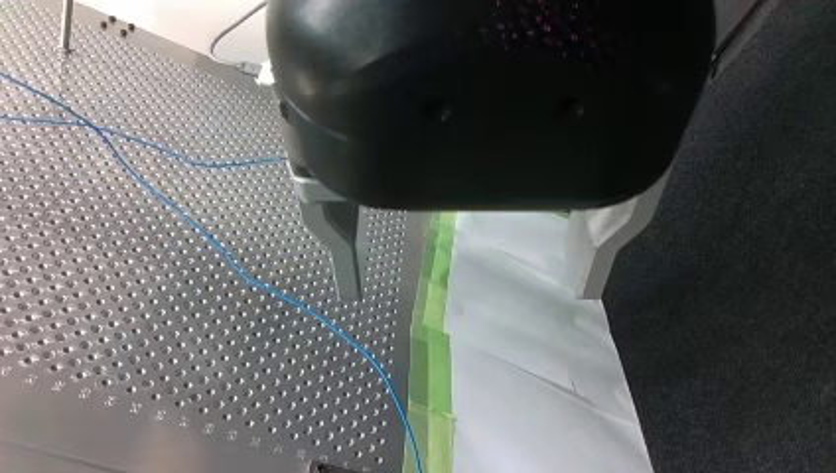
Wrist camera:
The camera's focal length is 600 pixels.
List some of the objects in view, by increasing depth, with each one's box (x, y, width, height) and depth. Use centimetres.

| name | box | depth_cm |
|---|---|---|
| green masking tape | [408, 213, 47, 260] | 61.5 |
| white paper sheet | [446, 213, 207, 260] | 74.5 |

